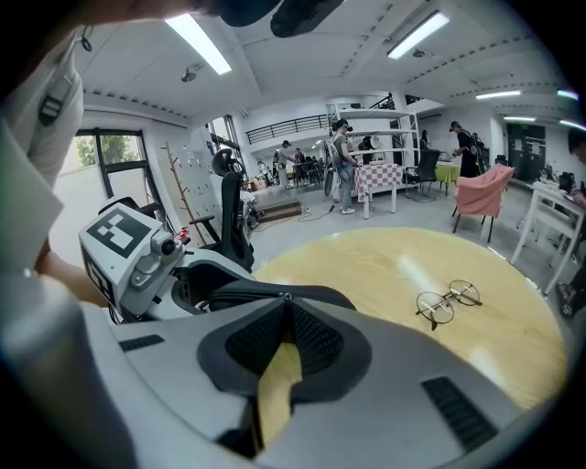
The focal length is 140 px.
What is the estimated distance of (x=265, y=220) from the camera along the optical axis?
2960 mm

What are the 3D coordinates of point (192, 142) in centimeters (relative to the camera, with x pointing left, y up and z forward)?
(249.0, 225.9, 269.7)

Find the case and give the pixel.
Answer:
(233, 296)

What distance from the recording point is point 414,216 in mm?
1679

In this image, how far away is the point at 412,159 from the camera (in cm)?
264.8

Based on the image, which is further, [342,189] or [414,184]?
[414,184]

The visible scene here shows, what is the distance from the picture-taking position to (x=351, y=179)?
1.98 meters

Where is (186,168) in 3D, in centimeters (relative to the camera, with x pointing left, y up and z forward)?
(189.5, 114.9, 201.7)

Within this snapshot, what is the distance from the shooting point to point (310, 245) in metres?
0.34

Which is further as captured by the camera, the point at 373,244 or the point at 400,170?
the point at 400,170

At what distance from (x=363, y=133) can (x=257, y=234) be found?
2980mm

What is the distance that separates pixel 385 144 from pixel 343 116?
10.751 ft

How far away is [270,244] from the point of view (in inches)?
81.83

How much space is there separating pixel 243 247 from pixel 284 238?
3.827 feet

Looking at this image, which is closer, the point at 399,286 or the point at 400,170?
the point at 399,286

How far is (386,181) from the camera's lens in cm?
169.3

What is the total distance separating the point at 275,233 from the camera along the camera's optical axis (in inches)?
93.70

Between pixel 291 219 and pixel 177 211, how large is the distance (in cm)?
228.1
